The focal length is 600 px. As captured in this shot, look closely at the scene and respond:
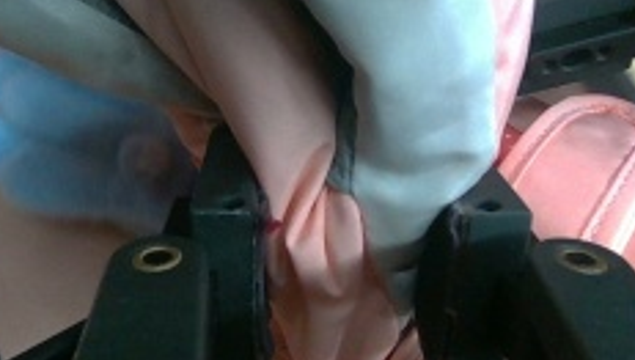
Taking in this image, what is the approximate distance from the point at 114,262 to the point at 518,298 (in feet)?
0.164

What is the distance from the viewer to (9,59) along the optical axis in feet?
0.568

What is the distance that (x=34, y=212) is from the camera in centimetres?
16.6

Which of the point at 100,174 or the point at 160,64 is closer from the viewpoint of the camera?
the point at 160,64

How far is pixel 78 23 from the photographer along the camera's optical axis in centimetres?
7.8

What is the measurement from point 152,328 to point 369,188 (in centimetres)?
3.4

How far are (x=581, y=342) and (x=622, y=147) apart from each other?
64 millimetres

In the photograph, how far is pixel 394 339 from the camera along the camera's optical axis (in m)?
0.091

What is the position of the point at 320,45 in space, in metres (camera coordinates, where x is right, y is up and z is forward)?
(0.000, 0.017, 0.077)

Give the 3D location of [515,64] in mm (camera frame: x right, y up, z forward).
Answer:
(28, 16, 85)

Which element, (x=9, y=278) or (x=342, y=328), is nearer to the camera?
(x=342, y=328)

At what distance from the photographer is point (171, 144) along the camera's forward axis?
191 mm

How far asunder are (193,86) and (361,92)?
28mm

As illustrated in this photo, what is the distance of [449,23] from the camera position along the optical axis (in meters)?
0.066

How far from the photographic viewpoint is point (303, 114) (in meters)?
0.078

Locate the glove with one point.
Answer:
(314,23)

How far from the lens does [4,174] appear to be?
0.164 m
